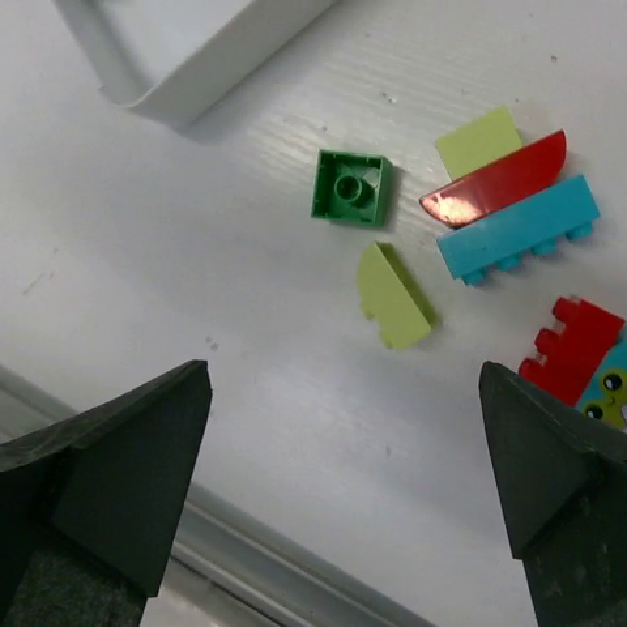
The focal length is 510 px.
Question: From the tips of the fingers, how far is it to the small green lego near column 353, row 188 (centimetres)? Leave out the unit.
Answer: 12.5

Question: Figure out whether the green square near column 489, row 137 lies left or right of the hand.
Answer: right

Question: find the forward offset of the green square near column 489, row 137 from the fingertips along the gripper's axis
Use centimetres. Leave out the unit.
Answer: 10.8

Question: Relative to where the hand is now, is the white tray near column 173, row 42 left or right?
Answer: left

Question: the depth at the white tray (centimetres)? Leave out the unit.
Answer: 27.4

